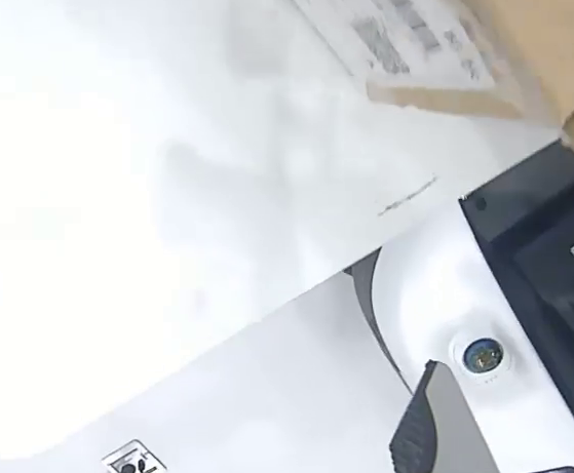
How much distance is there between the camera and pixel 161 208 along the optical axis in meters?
0.293

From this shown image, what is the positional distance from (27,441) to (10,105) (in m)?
0.240

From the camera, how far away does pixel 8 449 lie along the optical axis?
1.059 feet

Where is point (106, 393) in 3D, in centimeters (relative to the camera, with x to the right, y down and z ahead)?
(-12.6, 10.9, 32.2)

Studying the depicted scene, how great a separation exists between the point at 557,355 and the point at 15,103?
2.569 ft

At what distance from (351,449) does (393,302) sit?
0.573 m

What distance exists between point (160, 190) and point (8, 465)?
1.078 metres

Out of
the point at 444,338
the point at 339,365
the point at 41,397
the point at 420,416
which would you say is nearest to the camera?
the point at 420,416

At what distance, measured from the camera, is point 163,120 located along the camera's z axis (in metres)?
0.280

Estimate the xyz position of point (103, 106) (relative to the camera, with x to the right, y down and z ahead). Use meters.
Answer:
(-0.100, -0.072, 0.272)

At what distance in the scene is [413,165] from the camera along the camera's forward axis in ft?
1.026

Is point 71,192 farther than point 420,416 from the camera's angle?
Yes

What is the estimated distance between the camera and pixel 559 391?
70.0cm

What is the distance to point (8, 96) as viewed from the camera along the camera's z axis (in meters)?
0.262

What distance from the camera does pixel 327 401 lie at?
107.2cm

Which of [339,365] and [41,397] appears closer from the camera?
[41,397]

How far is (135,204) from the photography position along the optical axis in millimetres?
290

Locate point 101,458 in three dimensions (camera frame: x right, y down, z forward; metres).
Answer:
(-0.427, 0.514, 1.029)

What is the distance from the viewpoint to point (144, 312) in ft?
1.016

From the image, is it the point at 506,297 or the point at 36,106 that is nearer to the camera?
the point at 36,106

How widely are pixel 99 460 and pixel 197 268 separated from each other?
3.139 feet

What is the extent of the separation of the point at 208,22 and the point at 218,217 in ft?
0.331

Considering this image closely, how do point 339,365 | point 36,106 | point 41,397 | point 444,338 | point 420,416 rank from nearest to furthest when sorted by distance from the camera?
point 420,416, point 36,106, point 41,397, point 444,338, point 339,365
